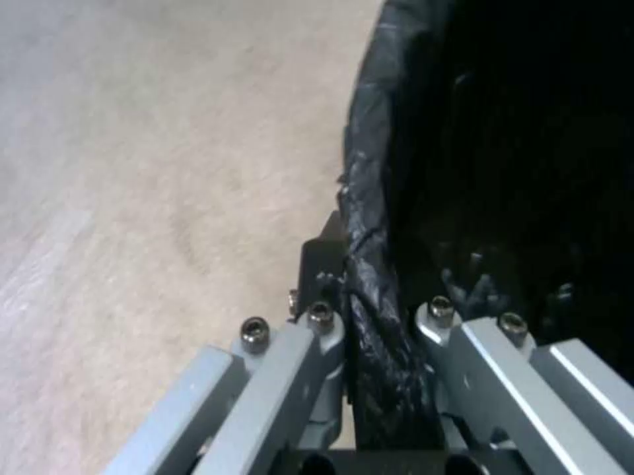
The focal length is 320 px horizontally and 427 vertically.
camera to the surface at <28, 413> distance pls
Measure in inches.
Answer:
11.7 inches
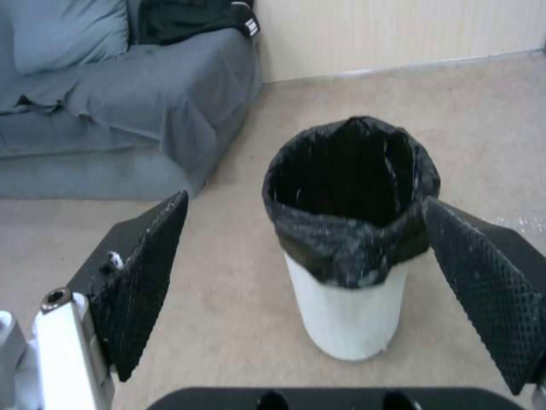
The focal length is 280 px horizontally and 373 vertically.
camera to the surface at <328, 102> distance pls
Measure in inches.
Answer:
46.4 inches
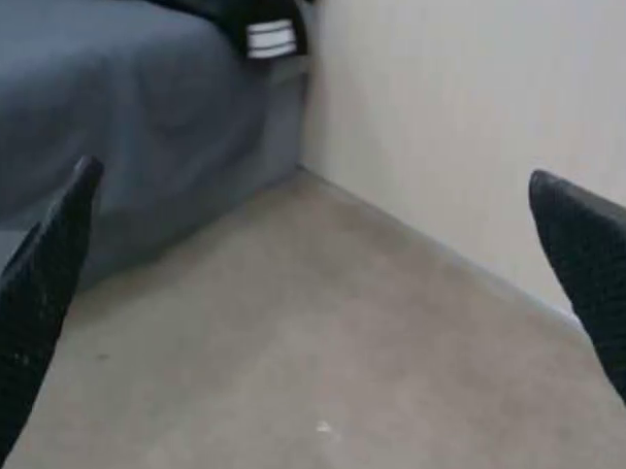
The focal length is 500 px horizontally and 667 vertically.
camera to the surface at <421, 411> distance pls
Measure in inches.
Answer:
25.7 inches
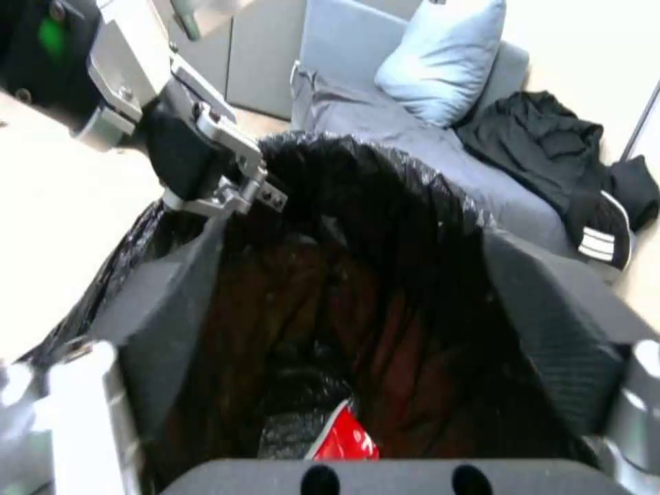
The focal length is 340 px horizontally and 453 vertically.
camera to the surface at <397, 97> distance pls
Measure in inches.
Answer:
52.6 inches
